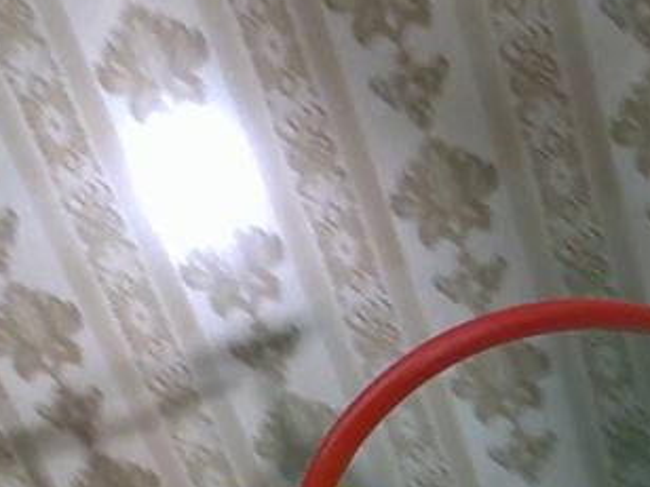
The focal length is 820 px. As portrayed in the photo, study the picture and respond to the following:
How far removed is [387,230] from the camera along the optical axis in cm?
52.5

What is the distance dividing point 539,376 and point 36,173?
354 millimetres

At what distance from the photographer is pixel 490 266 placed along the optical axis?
53.4cm

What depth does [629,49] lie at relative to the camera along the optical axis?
0.49m

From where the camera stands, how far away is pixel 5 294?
52.9cm

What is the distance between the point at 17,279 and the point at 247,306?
15.0cm

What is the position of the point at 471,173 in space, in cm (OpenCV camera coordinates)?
(9.1, -4.3, 51.4)

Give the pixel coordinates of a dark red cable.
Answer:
[541,321]

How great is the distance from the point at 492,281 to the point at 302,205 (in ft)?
0.44

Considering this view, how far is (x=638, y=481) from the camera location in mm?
589

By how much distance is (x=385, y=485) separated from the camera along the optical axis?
1.919 feet

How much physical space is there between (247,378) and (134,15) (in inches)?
9.65

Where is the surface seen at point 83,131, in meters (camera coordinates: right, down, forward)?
(-0.148, -0.068, 0.497)

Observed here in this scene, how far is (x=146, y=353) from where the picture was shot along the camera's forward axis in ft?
1.79

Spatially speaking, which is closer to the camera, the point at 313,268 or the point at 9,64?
the point at 9,64

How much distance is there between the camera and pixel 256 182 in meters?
0.51

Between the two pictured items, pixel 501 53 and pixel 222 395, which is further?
pixel 222 395

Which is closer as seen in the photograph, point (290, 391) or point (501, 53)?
point (501, 53)
